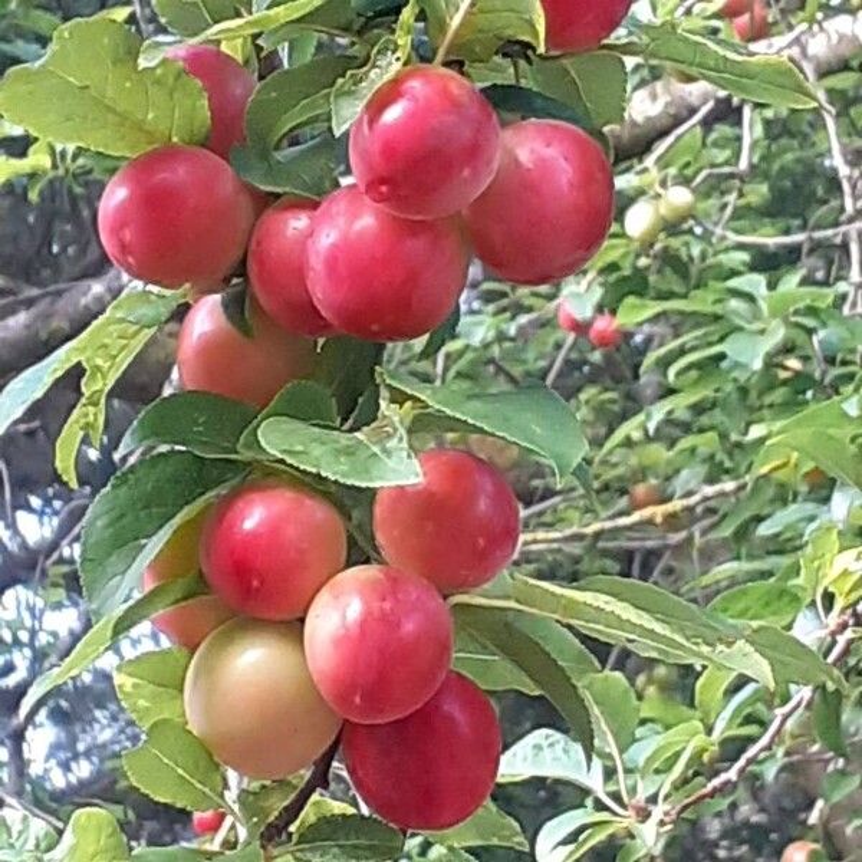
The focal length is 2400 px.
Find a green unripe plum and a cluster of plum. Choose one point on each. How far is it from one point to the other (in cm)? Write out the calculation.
Green unripe plum: at (257, 700), depth ≈ 44.7 cm
Cluster of plum: at (362, 223), depth ≈ 44.2 cm
Difference in the image plane ≈ 9.1 cm
Depth difference = 44.7 - 44.2 = 0.5 cm
Distance = √(difference in the image plane² + depth difference²) = √(9.1² + 0.5²) = 9.1 cm
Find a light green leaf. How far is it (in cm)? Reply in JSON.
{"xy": [502, 418], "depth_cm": 43.9}
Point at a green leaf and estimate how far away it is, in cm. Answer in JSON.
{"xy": [635, 621], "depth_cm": 44.3}
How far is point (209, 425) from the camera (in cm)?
46.0
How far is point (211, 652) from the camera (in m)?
0.458
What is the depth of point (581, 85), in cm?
50.6
